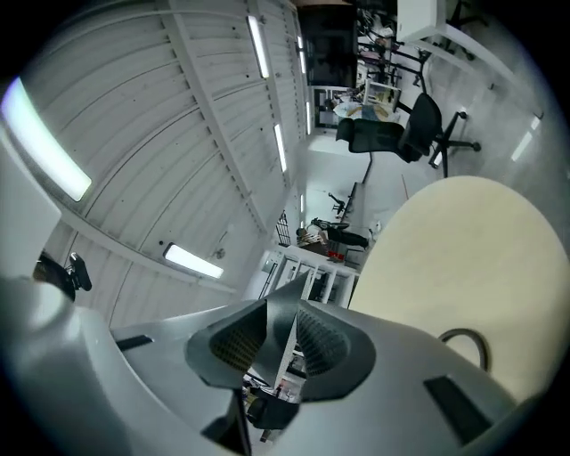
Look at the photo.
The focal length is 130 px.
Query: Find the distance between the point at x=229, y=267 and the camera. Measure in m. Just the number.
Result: 3.12
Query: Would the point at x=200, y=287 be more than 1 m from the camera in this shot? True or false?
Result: true
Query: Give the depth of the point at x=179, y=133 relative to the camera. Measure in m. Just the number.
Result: 1.23
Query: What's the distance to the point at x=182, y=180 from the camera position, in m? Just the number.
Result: 1.52
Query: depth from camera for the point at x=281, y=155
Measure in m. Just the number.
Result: 3.07
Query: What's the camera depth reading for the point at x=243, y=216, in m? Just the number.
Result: 3.16
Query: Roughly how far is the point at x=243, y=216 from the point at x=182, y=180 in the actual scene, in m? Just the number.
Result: 1.72
